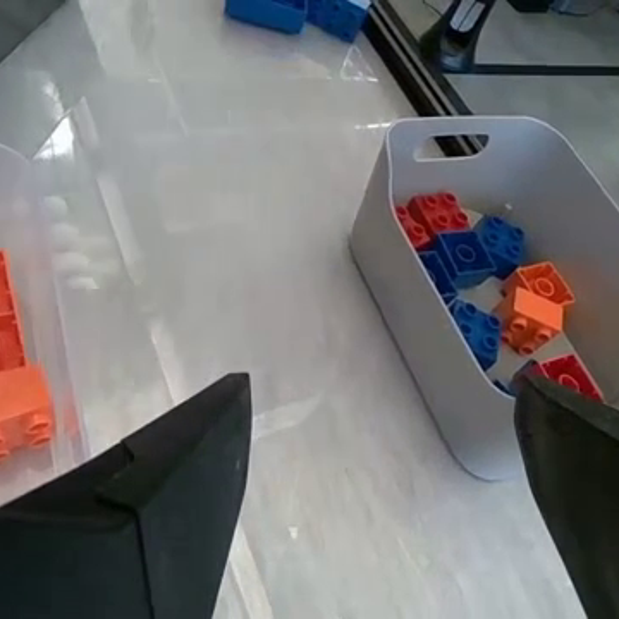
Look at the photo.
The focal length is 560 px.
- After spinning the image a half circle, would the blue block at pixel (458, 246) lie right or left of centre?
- left
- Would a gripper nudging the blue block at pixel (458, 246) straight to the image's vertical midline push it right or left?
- left
